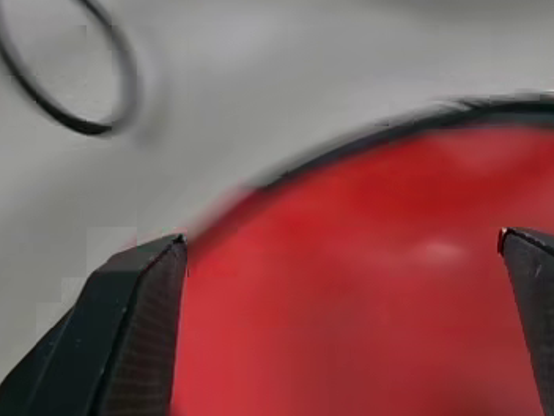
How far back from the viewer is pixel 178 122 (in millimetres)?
276

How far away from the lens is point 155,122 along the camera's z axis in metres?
0.281

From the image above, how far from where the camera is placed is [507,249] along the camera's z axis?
0.106 meters

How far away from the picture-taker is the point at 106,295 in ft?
0.244

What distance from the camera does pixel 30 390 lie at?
6.4 centimetres

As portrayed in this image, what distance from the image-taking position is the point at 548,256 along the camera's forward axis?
0.087 meters
